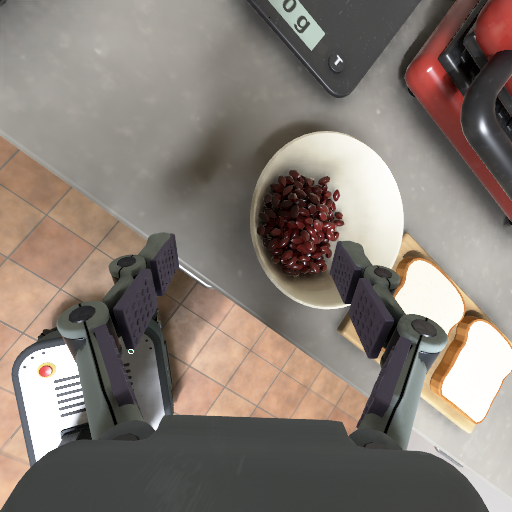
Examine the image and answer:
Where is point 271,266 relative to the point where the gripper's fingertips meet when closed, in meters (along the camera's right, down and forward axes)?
(0.014, 0.006, 0.085)

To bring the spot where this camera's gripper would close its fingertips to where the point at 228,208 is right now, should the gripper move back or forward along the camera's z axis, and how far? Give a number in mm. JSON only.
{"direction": "forward", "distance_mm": 102}

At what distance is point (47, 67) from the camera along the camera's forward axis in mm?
195

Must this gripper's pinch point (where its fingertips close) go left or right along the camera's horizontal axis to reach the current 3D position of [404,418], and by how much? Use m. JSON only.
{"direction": "right", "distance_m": 0.040}

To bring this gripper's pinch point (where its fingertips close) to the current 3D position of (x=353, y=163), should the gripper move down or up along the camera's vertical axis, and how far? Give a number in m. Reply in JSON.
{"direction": "up", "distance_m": 0.084}

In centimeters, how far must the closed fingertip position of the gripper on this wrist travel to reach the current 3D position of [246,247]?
11.0

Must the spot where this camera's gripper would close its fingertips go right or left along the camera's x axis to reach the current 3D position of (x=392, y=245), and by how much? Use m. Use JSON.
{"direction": "right", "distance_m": 0.121}

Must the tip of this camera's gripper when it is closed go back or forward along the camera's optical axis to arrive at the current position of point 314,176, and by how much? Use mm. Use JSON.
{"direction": "forward", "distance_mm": 103}

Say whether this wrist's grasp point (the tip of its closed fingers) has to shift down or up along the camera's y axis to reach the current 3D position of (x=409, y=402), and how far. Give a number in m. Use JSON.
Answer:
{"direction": "down", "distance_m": 0.038}

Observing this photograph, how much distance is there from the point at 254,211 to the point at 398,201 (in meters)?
0.131

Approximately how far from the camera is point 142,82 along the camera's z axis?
0.215 meters

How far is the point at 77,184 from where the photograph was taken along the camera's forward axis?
205mm

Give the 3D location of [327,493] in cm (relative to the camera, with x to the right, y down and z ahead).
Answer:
(1.1, 3.6, 3.9)

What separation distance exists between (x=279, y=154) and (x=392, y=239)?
12.7 cm

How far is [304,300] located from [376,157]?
0.132 m

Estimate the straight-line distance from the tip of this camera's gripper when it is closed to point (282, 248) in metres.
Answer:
0.093

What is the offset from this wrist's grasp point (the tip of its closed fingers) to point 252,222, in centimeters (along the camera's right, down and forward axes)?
(-0.2, -2.7, 4.1)

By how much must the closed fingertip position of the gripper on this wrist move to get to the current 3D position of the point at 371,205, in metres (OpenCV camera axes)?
(0.109, -0.051, 0.100)

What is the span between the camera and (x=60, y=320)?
8.3 centimetres

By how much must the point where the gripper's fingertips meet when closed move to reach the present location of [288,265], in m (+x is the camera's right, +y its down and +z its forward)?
(0.029, 0.006, 0.085)
